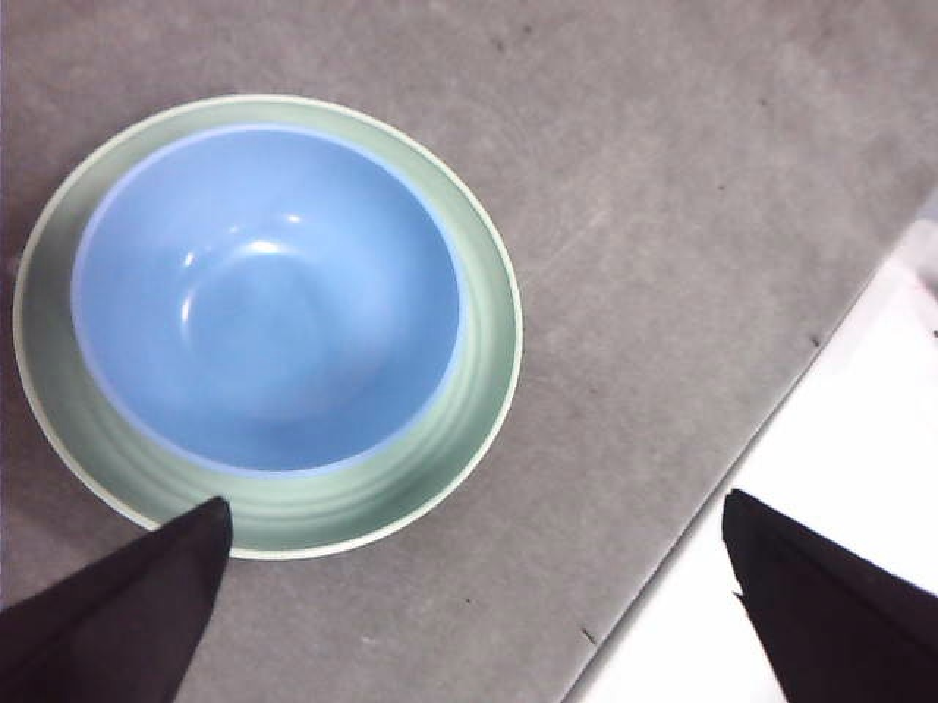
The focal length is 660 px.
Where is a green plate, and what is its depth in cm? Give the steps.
Location: (287, 516)
Edges: (26, 247), (509, 402)
Size in the image = sqrt((509 - 26)^2 + (402 - 247)^2) = 507 px
Actual size: about 20.2 cm
Depth = focal length * actual size / size in the image = 660 * 20.2 / 507 = 26.3 cm
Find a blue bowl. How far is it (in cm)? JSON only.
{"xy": [266, 281], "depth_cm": 29.8}
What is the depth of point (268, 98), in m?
0.31
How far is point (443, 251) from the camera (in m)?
0.28
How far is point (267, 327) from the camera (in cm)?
29.4
